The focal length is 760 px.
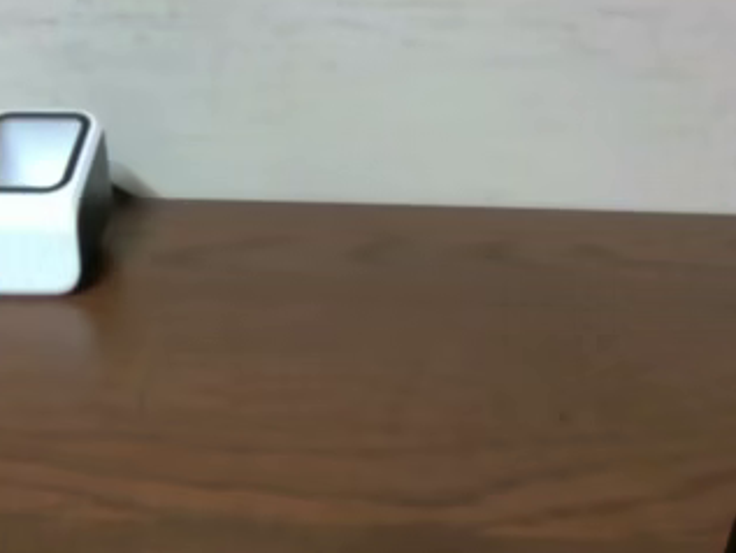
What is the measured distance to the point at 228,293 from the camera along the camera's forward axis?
1.580 ft

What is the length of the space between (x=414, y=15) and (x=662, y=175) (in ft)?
0.771

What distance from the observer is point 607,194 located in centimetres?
61.7

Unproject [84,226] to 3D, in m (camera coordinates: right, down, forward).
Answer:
(-0.179, -0.031, 0.469)

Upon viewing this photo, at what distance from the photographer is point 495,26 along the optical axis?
55.3 centimetres

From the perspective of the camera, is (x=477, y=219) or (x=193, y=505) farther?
(x=477, y=219)

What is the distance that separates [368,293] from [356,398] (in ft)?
0.356

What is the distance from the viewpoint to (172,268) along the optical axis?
0.511 meters

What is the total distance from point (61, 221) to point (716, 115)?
478mm

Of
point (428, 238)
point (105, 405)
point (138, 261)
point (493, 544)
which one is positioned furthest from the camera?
point (428, 238)

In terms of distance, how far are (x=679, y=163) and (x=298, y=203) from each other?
0.990 feet

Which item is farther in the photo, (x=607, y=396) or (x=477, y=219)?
(x=477, y=219)

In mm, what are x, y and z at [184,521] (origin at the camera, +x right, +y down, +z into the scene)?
(-78, 104, 313)

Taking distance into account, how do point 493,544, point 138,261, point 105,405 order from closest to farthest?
point 493,544 → point 105,405 → point 138,261

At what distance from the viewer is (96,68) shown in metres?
0.558

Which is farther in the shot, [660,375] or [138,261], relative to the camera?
[138,261]

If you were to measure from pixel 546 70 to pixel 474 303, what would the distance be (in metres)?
0.199

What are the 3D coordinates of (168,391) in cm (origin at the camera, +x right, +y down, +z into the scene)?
(-10.6, 6.1, 39.0)

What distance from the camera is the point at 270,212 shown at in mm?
595

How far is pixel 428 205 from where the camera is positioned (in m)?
0.618

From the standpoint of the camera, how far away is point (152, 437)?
1.175 feet

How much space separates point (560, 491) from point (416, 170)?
324 millimetres

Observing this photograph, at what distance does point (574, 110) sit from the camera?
1.914 ft
